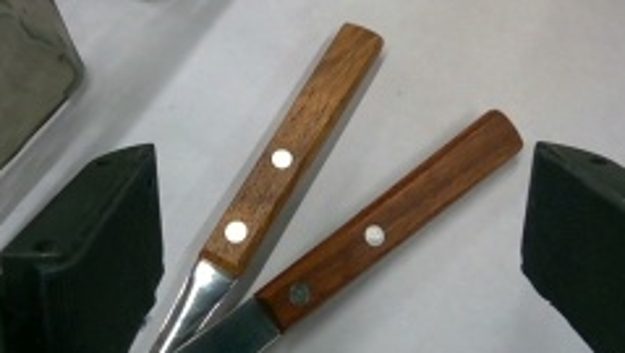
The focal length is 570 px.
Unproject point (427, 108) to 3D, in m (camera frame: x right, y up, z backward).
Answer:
(0.040, 0.024, -0.197)

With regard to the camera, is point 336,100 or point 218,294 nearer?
point 218,294

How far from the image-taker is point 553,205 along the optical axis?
0.091 meters

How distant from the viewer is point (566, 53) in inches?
8.28

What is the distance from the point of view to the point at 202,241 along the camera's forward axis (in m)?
0.172

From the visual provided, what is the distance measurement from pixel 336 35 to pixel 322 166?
4.8 centimetres

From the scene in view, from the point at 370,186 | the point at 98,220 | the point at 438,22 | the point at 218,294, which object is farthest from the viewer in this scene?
the point at 438,22

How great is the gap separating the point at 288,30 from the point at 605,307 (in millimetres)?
154

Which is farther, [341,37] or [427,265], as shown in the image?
[341,37]

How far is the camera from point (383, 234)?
0.541 ft

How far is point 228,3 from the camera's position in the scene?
211mm

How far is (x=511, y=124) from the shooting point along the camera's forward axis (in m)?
0.183

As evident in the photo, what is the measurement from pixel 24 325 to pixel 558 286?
0.077 meters

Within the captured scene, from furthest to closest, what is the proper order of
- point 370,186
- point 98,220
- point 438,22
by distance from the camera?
point 438,22 > point 370,186 > point 98,220

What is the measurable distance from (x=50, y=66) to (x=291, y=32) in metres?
0.083

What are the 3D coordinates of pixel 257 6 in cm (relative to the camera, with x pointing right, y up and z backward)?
(-2.1, 6.4, -21.1)

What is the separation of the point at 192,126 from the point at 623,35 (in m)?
0.166

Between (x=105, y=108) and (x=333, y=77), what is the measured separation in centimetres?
7.7

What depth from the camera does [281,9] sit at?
0.211 m

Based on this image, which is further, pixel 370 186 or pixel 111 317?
pixel 370 186

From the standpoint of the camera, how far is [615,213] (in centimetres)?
7.8

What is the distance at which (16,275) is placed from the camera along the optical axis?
6.6 cm

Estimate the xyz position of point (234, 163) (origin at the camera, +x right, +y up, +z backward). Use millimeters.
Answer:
(-26, 4, -184)
